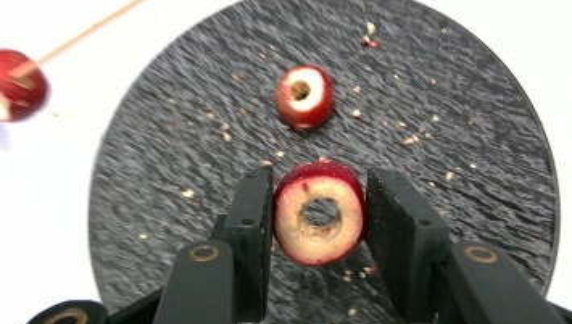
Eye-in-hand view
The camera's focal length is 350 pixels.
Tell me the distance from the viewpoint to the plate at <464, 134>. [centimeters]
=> 15.6
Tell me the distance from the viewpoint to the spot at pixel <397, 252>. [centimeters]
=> 7.8
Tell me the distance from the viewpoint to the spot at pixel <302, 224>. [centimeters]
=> 9.4
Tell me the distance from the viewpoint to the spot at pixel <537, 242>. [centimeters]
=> 13.3
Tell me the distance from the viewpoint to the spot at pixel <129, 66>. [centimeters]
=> 22.3
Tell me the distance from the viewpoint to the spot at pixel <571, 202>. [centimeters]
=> 15.4
